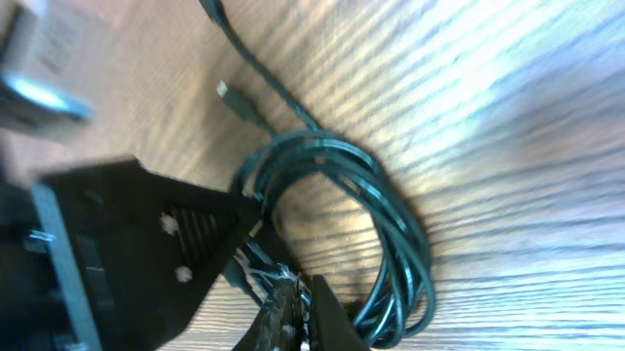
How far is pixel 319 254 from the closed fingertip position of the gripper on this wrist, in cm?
9.6

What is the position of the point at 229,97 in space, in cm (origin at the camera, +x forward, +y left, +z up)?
(20.2, 5.1, 4.9)

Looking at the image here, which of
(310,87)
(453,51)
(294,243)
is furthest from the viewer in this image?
(294,243)

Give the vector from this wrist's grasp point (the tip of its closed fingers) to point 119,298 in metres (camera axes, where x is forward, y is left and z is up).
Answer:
(0.000, 0.057, -0.003)

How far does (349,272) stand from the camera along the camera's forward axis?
0.588ft

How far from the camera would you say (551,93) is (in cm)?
11.0

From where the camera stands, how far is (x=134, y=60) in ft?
0.896

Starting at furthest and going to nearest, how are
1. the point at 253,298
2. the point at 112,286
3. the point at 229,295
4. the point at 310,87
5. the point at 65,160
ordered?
the point at 65,160
the point at 229,295
the point at 253,298
the point at 310,87
the point at 112,286

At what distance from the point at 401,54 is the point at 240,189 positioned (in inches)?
4.78

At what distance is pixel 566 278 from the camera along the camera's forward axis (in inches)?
4.66

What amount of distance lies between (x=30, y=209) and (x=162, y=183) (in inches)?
1.61

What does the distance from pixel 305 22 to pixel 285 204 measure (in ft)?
0.341

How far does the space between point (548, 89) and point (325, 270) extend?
139 mm

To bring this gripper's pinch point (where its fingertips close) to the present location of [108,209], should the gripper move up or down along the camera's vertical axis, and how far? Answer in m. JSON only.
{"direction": "up", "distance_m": 0.024}

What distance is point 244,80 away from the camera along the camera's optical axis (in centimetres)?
19.8

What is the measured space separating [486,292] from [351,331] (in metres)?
0.104

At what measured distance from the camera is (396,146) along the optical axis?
0.485 ft

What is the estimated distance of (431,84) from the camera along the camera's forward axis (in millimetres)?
134

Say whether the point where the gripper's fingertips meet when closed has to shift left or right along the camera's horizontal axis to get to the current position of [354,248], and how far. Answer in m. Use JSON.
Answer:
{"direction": "right", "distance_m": 0.025}

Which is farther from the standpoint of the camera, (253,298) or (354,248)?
(253,298)

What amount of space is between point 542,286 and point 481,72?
3.44 inches

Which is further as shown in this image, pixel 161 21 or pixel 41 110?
pixel 161 21

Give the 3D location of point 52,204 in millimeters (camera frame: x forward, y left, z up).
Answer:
(84, 69, -8)

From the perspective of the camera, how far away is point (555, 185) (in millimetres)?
115

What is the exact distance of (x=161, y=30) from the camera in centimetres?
24.1

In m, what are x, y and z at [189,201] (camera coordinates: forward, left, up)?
(0.139, 0.052, -0.012)

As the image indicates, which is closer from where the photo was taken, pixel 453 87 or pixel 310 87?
pixel 453 87
